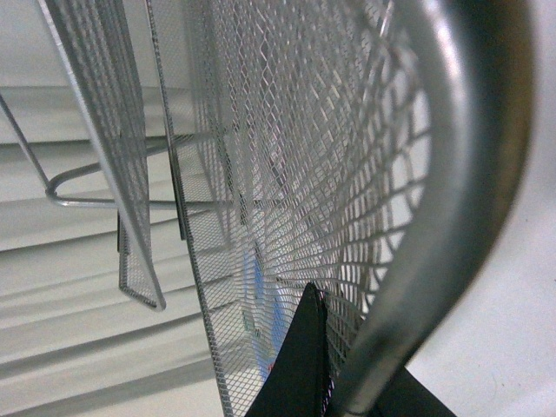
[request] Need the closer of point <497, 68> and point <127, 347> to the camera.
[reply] point <497, 68>
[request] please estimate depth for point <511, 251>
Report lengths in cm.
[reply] 15.0
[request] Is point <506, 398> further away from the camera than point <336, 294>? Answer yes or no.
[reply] Yes
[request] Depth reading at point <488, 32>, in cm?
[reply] 13.9
